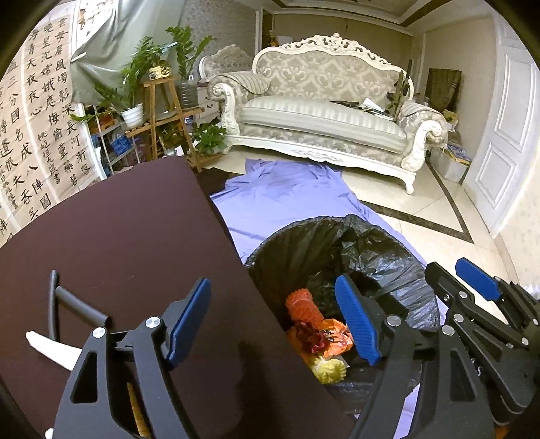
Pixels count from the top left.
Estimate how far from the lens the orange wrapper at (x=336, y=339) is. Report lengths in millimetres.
282 mm
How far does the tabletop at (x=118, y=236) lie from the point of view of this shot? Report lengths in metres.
0.182 m
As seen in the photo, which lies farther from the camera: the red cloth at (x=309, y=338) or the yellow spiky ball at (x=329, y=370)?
The red cloth
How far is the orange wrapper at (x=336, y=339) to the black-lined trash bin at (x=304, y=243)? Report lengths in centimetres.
16.5 cm
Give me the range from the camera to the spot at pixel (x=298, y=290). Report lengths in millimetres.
347 mm
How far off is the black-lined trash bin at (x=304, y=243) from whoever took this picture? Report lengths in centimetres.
31.5 cm
